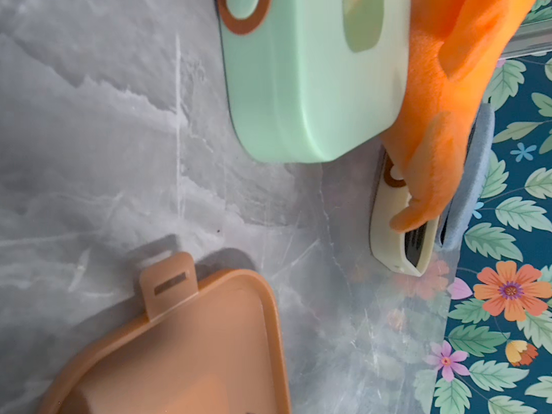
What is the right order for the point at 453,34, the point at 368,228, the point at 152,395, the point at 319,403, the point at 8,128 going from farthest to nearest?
the point at 368,228, the point at 319,403, the point at 453,34, the point at 152,395, the point at 8,128

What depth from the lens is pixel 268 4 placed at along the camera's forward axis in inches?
4.27

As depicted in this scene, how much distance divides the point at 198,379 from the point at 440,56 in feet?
0.572

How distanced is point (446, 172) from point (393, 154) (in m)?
0.033

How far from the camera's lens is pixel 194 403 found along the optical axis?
0.117 m

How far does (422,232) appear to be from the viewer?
347 millimetres

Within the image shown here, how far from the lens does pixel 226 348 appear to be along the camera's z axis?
0.430ft

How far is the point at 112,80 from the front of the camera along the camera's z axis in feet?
0.278

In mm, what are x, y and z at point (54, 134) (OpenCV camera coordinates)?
(-52, -17, 72)

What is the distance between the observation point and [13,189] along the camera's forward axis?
6.4cm

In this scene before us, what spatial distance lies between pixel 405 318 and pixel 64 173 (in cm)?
37.9

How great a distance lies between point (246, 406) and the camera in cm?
14.7

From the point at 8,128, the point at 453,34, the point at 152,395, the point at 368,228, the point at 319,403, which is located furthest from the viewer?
the point at 368,228

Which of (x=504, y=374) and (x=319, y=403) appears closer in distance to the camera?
(x=319, y=403)

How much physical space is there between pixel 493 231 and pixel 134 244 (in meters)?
0.716

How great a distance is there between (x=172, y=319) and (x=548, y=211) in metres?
0.711

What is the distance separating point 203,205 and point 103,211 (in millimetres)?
40

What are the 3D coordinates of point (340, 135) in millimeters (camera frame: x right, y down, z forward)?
(21, -24, 140)

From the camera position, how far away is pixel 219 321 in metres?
0.127

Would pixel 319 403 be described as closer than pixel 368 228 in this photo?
Yes

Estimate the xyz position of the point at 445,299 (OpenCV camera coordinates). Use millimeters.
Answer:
(239, 133, 590)

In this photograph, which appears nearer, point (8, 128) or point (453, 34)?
point (8, 128)

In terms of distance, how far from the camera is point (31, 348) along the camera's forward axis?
69 mm
